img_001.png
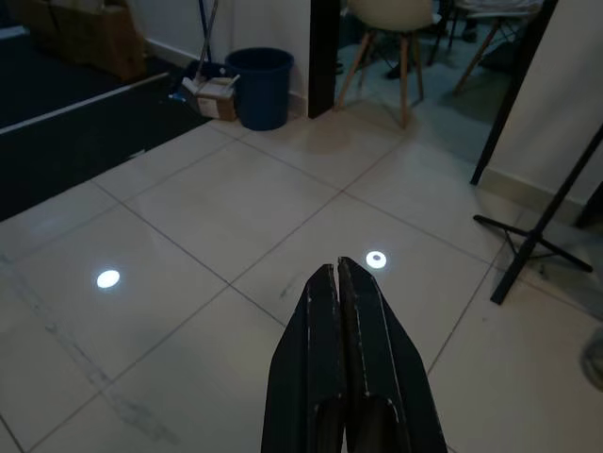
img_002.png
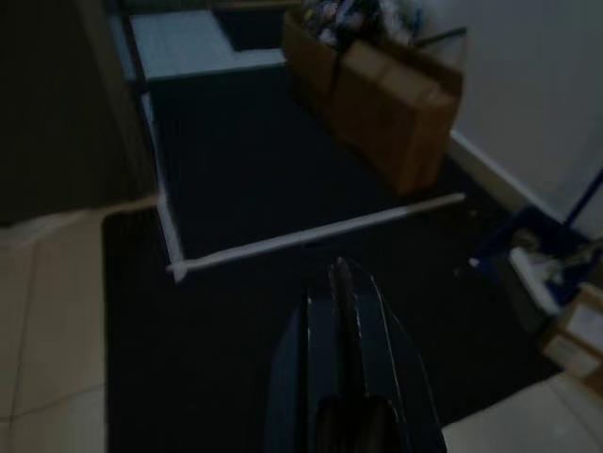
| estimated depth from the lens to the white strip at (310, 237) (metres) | 1.073 |
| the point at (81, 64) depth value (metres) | 0.876 |
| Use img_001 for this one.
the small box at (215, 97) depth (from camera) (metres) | 1.607 |
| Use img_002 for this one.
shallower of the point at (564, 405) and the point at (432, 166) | point at (564, 405) |
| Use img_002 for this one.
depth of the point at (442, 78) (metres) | 1.078 |
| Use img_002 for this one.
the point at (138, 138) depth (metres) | 1.030 |
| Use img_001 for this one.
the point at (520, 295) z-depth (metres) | 1.047 |
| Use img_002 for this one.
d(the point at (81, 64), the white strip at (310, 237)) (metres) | 0.689 |
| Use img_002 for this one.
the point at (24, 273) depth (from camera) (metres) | 0.959 |
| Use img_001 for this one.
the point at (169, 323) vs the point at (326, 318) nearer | point at (326, 318) |
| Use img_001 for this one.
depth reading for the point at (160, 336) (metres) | 0.932 |
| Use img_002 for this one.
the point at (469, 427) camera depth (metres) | 0.753 |
